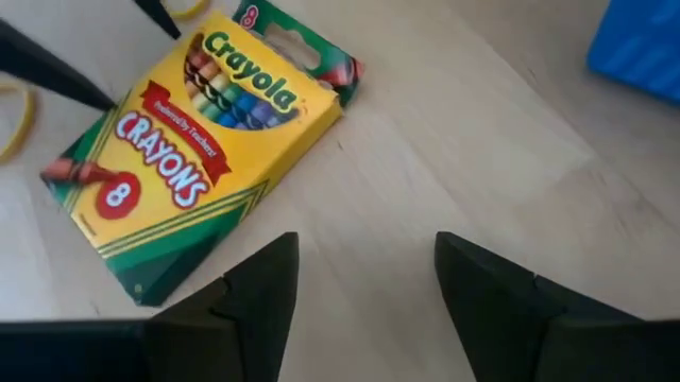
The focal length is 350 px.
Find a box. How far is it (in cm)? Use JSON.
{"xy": [218, 120], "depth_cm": 12.7}
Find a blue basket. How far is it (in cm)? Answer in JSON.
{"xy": [633, 54], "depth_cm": 9.9}
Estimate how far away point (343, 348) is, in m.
0.11
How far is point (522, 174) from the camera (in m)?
0.11
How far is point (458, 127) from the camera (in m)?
0.12
